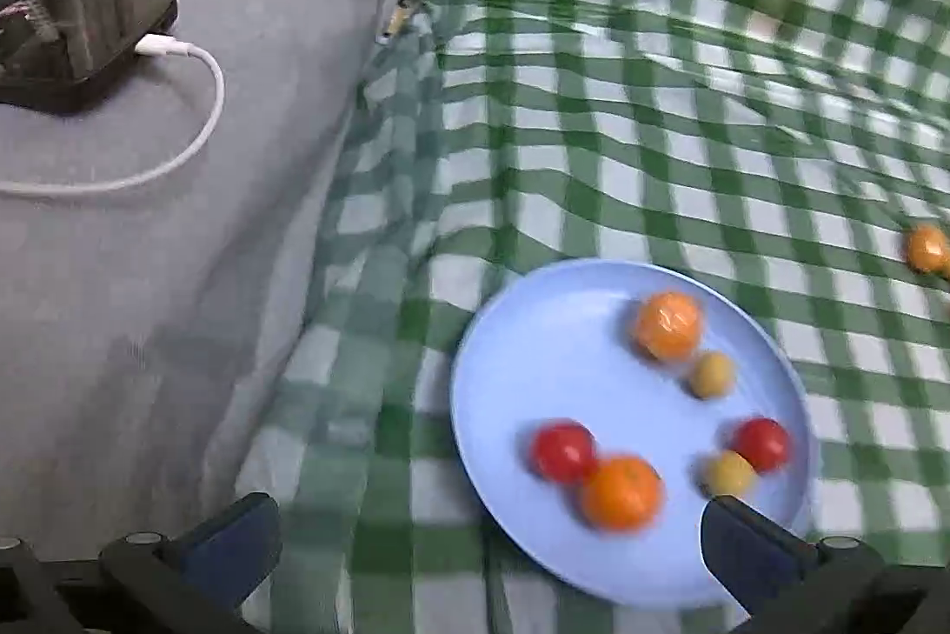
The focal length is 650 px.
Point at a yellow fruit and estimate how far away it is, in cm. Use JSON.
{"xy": [728, 471], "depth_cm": 30.9}
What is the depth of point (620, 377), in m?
0.350
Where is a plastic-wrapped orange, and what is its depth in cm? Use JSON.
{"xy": [670, 318], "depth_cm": 34.4}
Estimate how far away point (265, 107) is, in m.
0.281
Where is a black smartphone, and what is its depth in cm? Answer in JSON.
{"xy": [52, 51], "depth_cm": 19.3}
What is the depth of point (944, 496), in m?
0.337
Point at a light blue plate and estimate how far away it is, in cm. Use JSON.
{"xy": [549, 350], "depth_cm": 34.9}
